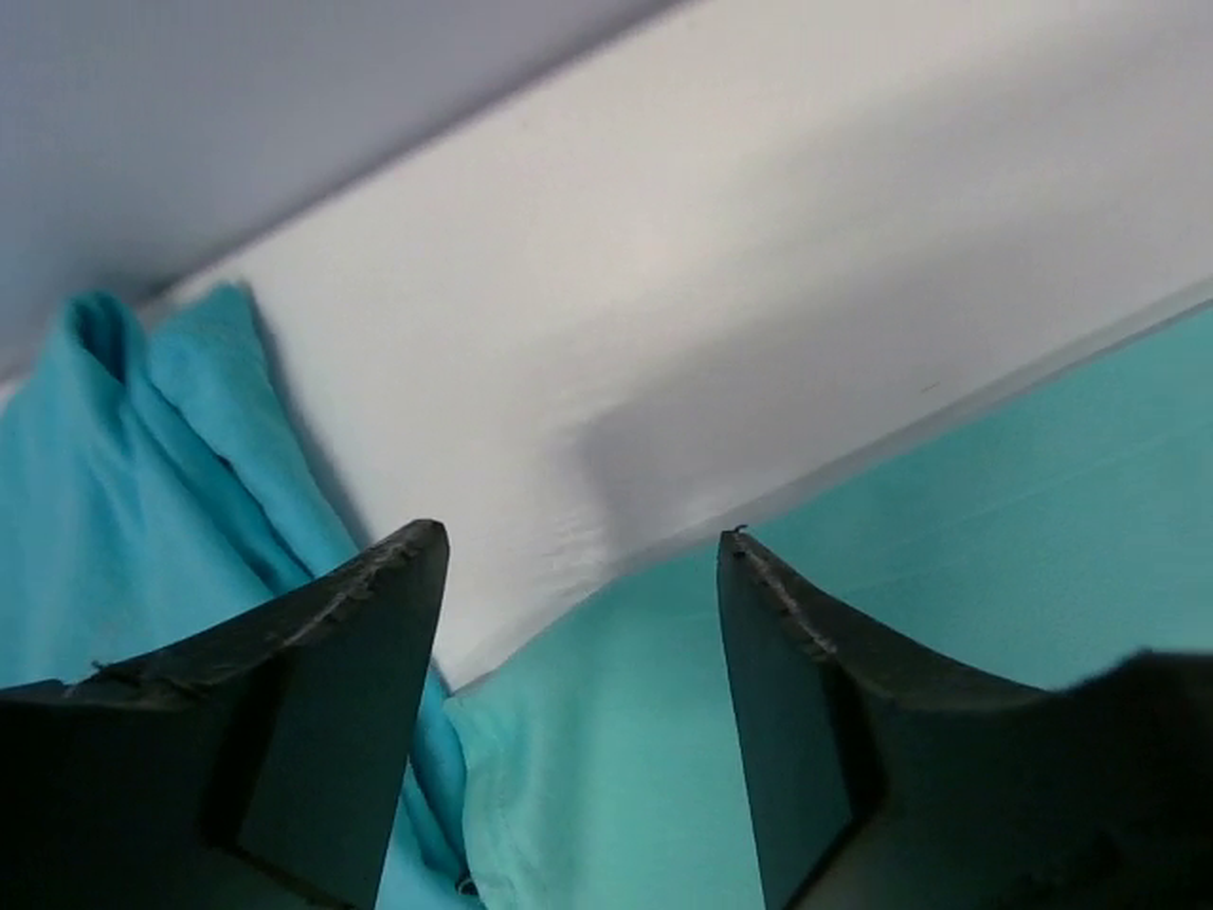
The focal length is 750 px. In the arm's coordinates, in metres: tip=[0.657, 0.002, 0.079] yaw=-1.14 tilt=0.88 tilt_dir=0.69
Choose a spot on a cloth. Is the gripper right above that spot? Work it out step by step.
Cloth: at (162, 503)
Where the gripper would land: (633, 520)
Offset right in the picture ~ -0.128 m
Offset up in the picture ~ 0.002 m
Picture right, in the arm's axes = (cos(yaw), sin(yaw)) = (cos(-1.14), sin(-1.14)) = (0.418, -0.909)
Picture up, in the arm's axes = (-sin(yaw), cos(yaw)) = (0.909, 0.418)
Move = offset right * picture right + offset up * picture up = -0.128 * (0.418, -0.909) + 0.002 * (0.909, 0.418) = (-0.052, 0.117) m
Goal = tip + move = (0.657, 0.002) + (-0.052, 0.117) = (0.605, 0.119) m
Length of the move = sqrt((-0.052)**2 + 0.117**2) = 0.128 m
Lined up (within 0.02 m)? 0.128 >= 0.02, so no
